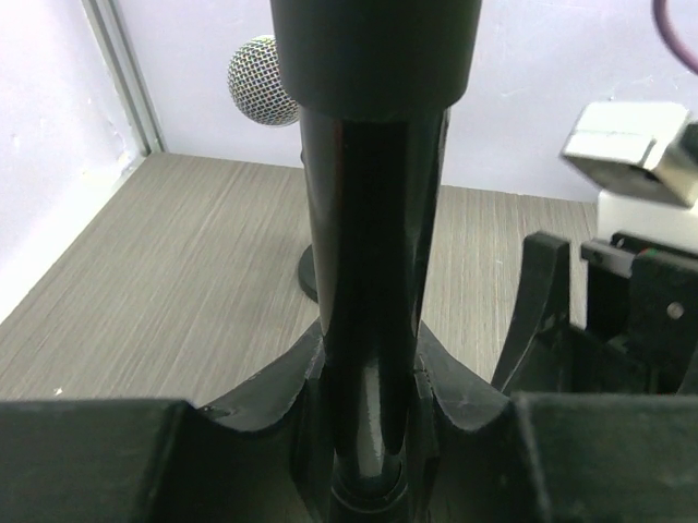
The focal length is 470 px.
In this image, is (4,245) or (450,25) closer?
(450,25)

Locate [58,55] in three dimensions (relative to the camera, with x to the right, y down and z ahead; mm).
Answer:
(-338, -241, 569)

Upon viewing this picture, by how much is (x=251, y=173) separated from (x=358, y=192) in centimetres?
64.3

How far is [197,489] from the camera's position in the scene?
43 mm

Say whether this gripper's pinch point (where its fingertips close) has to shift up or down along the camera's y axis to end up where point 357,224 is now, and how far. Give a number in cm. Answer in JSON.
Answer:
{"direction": "up", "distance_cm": 2.4}

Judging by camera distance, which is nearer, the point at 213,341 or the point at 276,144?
the point at 213,341

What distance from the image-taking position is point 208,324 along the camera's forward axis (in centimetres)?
50.5

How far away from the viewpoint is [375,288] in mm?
80

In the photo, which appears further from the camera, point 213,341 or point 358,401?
point 213,341

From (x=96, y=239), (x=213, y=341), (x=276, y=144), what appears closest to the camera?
(x=213, y=341)

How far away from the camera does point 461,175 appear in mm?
672

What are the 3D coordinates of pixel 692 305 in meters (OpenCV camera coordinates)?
(0.126, 0.016, 0.163)

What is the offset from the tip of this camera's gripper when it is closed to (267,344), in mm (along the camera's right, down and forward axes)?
(-89, 66, 335)

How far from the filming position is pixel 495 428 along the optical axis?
0.135 ft

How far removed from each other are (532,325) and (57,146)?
0.593 metres

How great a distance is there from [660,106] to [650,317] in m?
0.082

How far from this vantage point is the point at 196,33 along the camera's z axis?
0.614 metres

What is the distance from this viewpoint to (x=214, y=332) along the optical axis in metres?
0.496

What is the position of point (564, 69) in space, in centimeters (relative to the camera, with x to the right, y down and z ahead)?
(26.0, -23.2, 54.9)

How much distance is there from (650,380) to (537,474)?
19.8cm

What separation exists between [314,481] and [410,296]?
1.64 inches

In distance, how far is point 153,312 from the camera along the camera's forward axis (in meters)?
0.517

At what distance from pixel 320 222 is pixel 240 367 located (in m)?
0.419

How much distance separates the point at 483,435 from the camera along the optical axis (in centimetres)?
4.3

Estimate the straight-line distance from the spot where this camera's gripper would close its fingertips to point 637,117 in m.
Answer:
0.120

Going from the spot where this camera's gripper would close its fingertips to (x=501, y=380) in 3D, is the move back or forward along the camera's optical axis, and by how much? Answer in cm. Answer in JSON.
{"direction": "forward", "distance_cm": 6.8}

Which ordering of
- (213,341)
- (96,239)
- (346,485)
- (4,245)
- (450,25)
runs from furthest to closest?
(96,239) > (4,245) > (213,341) > (346,485) > (450,25)
